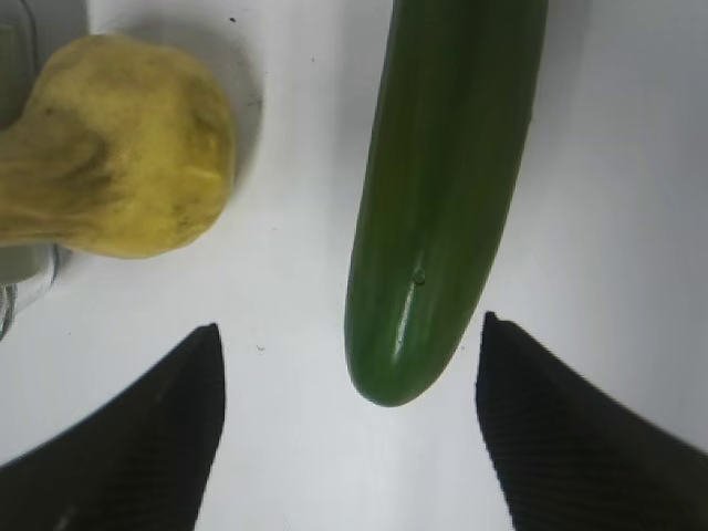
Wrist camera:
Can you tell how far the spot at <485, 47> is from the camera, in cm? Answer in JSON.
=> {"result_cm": 15.3}
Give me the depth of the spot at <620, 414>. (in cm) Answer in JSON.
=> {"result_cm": 8.2}
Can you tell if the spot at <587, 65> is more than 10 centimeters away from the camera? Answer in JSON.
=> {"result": true}
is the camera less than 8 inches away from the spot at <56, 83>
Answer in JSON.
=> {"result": true}
